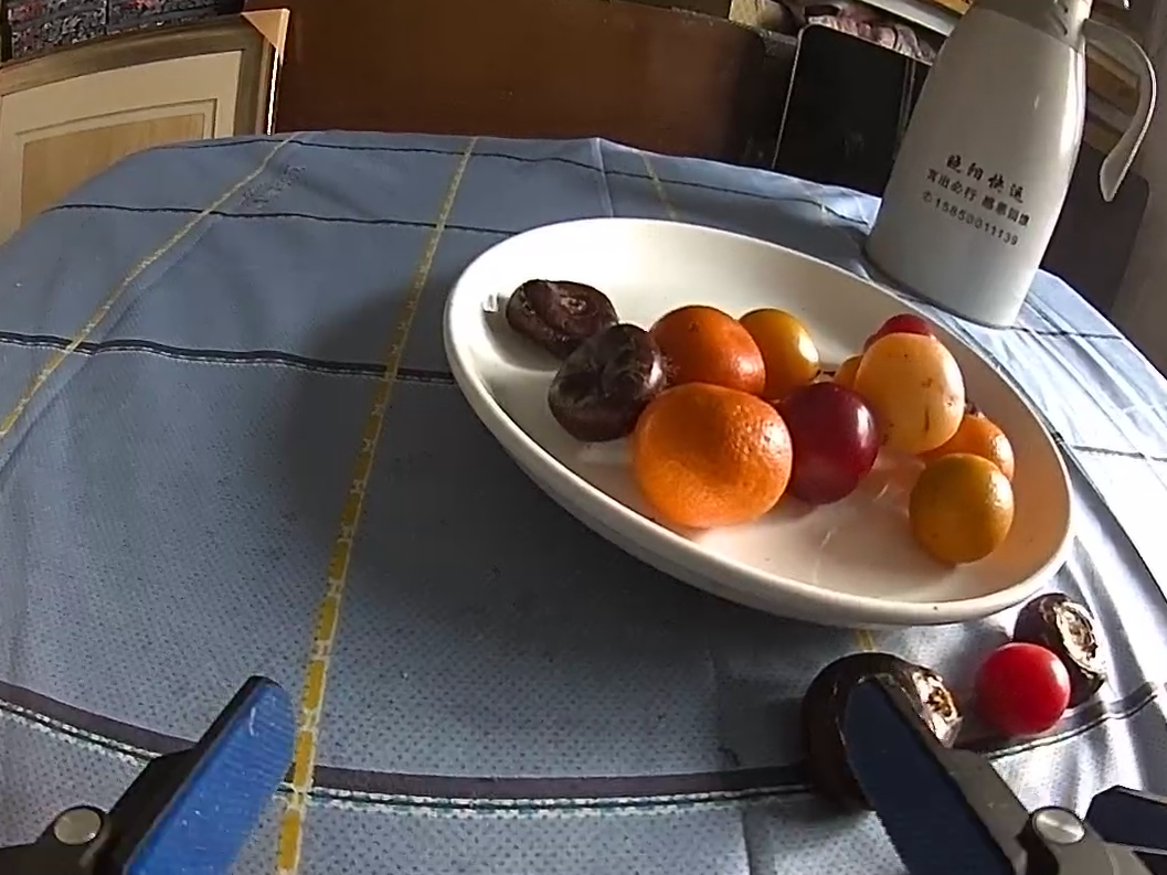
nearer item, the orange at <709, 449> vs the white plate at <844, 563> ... the orange
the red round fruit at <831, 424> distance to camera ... 8.1 inches
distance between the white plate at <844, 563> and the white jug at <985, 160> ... 14.3 inches
